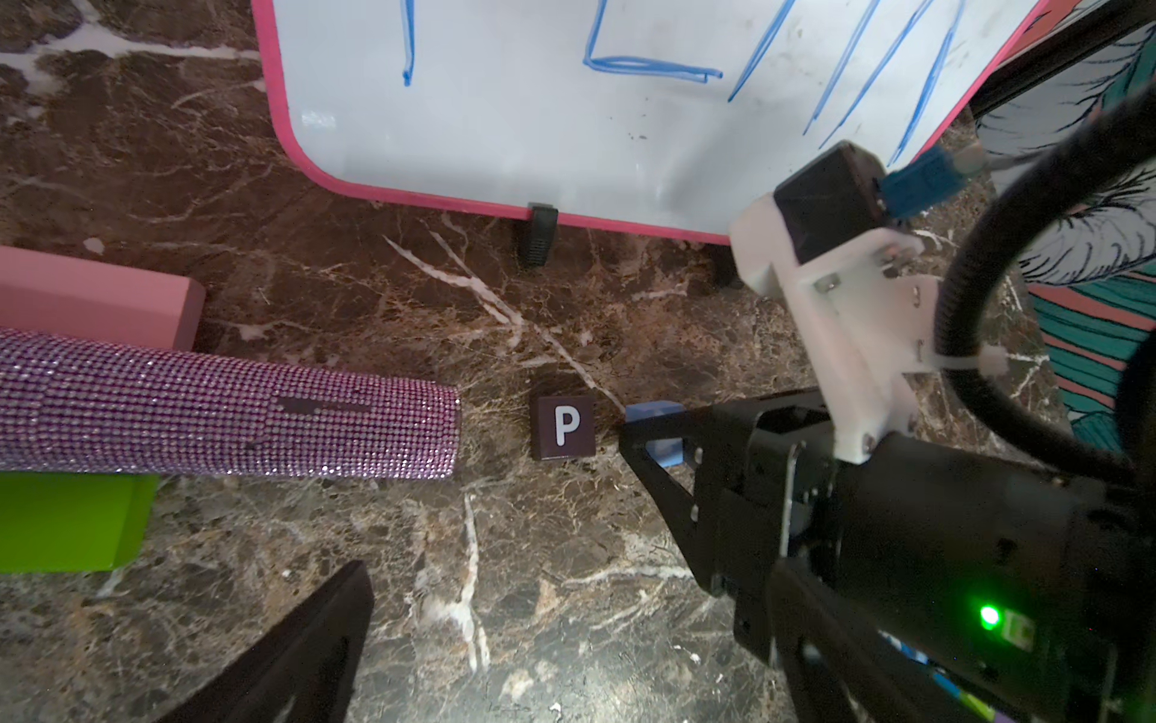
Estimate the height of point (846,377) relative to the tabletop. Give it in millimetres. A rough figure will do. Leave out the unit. 122
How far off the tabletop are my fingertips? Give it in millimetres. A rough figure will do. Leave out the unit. 107
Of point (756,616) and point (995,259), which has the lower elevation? point (756,616)
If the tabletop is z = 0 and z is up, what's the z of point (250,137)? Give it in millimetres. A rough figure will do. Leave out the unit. 0
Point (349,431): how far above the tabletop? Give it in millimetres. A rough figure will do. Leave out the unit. 36
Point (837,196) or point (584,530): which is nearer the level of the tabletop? point (584,530)
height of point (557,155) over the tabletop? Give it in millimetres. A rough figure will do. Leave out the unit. 47
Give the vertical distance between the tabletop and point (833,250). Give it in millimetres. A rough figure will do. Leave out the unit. 126
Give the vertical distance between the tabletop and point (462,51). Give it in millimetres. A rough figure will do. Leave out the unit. 71
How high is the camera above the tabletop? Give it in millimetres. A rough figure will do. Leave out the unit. 203
